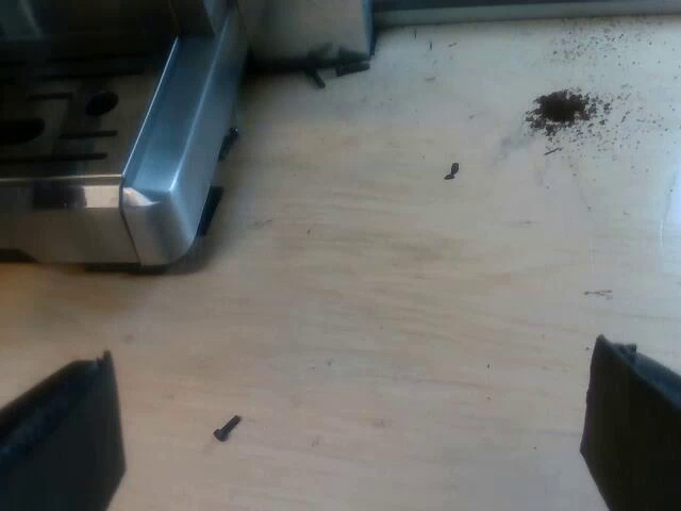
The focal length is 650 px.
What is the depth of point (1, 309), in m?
0.364
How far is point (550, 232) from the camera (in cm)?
33.8
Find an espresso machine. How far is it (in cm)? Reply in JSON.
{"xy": [160, 181], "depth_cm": 32.1}
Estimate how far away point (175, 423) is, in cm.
30.8
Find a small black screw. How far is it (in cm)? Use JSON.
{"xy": [226, 428], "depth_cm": 30.2}
